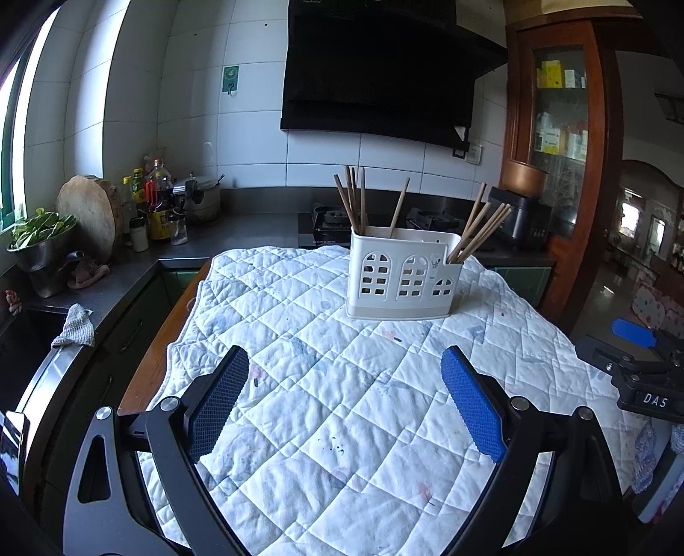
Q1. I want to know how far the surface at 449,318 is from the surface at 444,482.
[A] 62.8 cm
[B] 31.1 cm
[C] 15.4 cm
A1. [B] 31.1 cm

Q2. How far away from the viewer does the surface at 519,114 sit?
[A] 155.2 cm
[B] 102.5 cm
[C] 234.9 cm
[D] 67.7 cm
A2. [B] 102.5 cm

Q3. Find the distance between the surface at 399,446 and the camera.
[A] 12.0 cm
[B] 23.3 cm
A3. [B] 23.3 cm

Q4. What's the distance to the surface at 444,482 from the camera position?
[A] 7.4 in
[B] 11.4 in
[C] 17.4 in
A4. [A] 7.4 in

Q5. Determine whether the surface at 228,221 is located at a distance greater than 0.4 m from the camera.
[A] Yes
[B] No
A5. [A] Yes

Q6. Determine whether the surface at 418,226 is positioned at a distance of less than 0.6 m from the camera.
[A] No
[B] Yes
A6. [A] No

